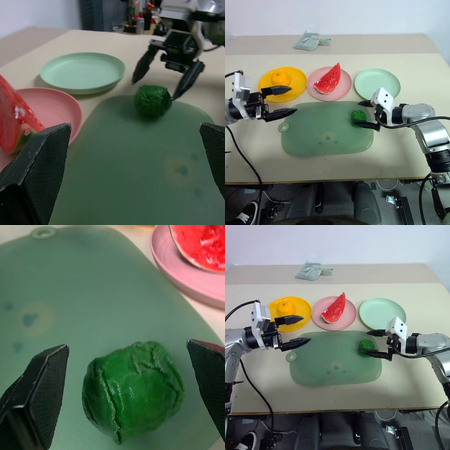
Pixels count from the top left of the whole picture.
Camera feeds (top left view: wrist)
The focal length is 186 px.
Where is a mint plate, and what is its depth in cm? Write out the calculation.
Location: (83, 71)
Edge pixels: (39, 73), (123, 73)
Span in pixels = 123 - 39 = 84 px
Real span ≈ 18.6 cm
Depth = focal length × real span / span in pixels = 186 × 18.6 / 84 = 41.2 cm
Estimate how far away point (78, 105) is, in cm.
30.6
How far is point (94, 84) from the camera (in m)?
0.394
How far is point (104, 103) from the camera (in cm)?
34.5
